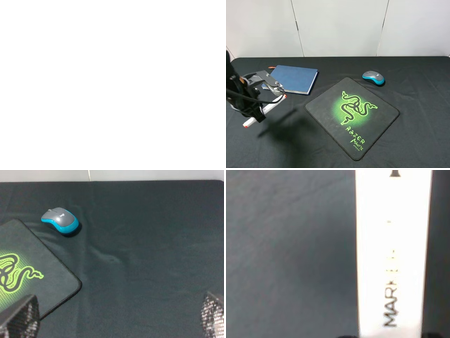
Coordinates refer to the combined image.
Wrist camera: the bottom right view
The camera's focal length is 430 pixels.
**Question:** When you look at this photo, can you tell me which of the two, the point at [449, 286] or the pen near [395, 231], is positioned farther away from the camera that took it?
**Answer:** the point at [449, 286]

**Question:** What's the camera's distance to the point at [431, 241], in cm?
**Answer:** approx. 12.7 cm

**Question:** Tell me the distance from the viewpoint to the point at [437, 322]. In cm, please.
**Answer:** approx. 13.3 cm

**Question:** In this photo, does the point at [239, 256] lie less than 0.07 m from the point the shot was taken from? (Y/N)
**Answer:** N

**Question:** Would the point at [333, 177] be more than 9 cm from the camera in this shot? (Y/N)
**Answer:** Y

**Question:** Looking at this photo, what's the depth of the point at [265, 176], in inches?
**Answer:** approx. 5.1 in

